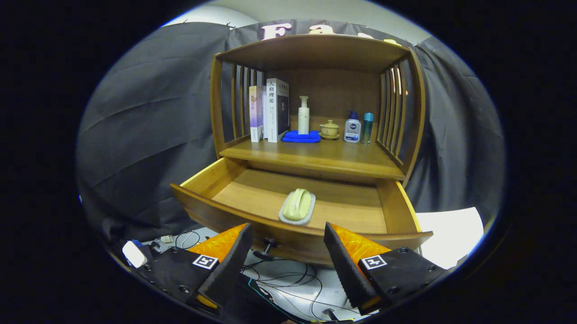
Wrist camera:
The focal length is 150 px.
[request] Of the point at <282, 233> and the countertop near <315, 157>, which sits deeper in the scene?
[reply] the countertop near <315, 157>
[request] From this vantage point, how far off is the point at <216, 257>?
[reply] 73 millimetres
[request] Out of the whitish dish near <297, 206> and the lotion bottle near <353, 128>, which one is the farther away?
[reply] the lotion bottle
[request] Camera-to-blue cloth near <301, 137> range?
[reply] 511 millimetres
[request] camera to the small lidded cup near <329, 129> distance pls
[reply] 531 millimetres
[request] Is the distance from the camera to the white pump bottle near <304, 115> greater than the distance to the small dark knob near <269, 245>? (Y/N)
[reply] Y
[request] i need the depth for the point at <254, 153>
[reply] 408 millimetres
